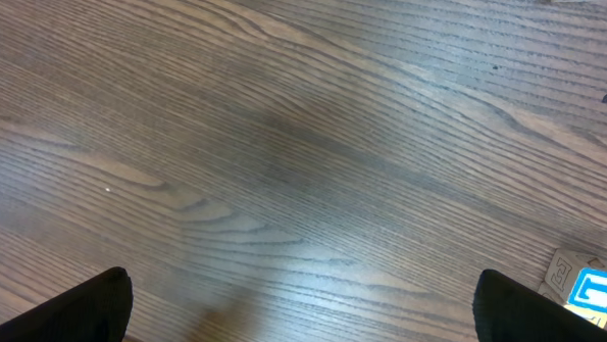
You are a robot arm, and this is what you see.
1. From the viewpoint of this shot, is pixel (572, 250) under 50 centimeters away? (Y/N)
Y
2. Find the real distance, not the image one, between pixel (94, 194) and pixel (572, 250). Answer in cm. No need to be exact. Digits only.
42
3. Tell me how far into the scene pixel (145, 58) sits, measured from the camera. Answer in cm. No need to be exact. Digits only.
27
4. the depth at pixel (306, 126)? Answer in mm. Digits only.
268
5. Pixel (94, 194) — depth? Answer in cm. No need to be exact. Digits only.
31
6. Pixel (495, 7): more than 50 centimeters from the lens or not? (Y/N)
N
